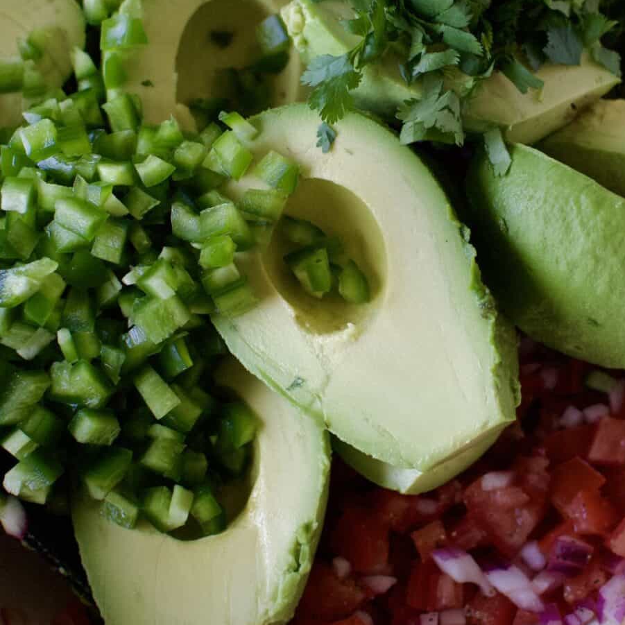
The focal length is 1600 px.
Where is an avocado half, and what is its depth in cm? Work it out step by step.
Location: (408, 321)
Opposite edges: (296, 104), (446, 478)
Span in pixels = √((446 - 296)² + (478 - 104)²) = 403 px
Real span ≈ 9.4 cm
Depth = focal length · real span / span in pixels = 1600 · 9.4 / 403 = 37.3 cm
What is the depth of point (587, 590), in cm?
40.9
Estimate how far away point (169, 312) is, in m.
0.377
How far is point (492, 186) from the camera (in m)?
0.381
